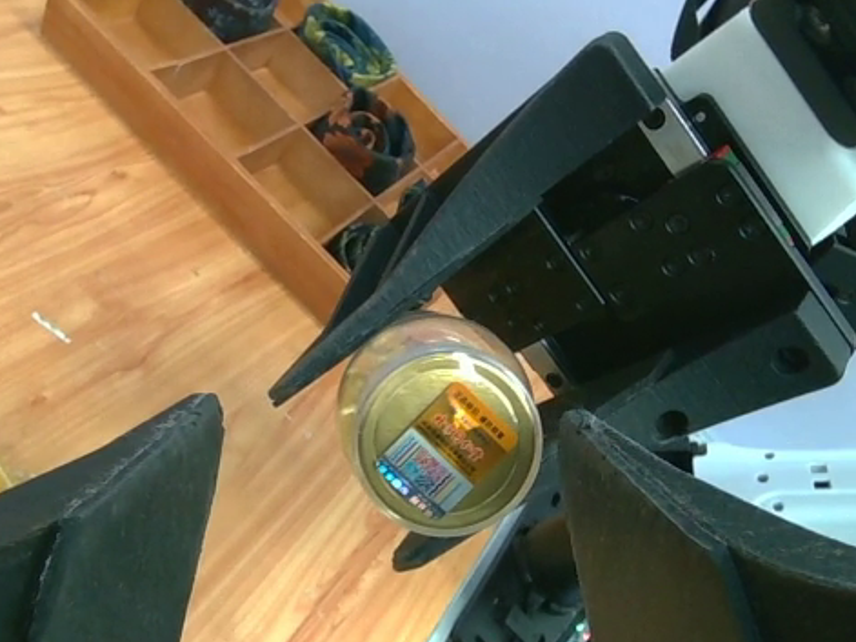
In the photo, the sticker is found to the right of the gripper.
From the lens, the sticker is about 14.6 centimetres away.
